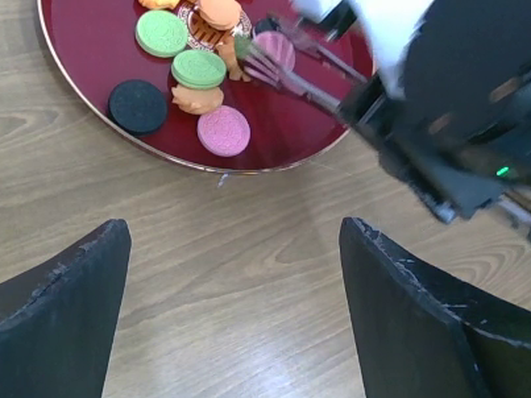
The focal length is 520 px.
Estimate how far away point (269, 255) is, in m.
0.40
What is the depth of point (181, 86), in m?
0.41
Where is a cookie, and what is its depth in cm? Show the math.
Position in the image: (162, 32)
Edge pixels: (136, 34), (187, 34)
Size in pixels = 187 - 136 = 51 px
Actual size ~ 4.3 cm
Depth = focal length * actual size / size in pixels = 520 * 4.3 / 51 = 43.8 cm
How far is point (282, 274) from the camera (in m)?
0.40
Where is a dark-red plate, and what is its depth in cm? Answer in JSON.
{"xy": [77, 21], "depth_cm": 41.6}
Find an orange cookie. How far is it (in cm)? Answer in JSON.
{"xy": [218, 11], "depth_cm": 44.6}
